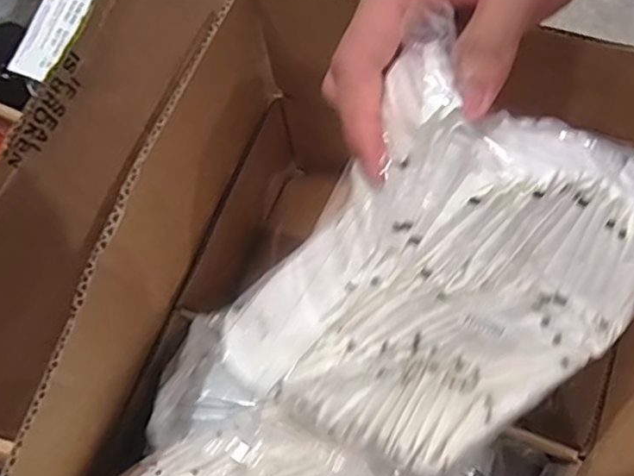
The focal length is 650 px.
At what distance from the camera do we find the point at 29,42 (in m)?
0.49

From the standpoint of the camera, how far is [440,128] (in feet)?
0.71

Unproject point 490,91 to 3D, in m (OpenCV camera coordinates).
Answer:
(0.062, -0.052, 0.231)

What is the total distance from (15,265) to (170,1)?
0.556ft

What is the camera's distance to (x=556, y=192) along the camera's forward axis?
8.69 inches

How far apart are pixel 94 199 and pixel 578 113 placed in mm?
278

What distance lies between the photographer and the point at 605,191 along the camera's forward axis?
0.735 feet

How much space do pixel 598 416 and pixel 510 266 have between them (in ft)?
0.68

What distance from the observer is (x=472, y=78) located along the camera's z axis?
23.1 cm

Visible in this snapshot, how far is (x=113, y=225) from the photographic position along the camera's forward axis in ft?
1.00

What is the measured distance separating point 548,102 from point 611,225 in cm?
16.7

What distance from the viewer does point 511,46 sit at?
229 mm

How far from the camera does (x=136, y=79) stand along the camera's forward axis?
35.3 centimetres

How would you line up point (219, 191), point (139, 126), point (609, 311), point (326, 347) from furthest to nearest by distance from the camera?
point (219, 191)
point (139, 126)
point (326, 347)
point (609, 311)

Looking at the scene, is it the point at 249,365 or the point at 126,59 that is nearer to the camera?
the point at 249,365

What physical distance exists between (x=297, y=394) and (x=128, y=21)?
0.680 feet

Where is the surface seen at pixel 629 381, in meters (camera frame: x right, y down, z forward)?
(0.180, 0.083, 0.373)

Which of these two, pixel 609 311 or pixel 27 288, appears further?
pixel 27 288

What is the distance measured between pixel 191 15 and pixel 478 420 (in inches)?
10.91

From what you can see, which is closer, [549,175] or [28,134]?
[549,175]

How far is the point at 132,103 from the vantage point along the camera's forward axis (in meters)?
0.35

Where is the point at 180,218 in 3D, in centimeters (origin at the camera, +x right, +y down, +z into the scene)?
(-8.1, -1.2, 38.8)

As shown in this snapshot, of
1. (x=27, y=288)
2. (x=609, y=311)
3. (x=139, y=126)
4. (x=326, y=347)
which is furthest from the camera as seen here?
(x=139, y=126)
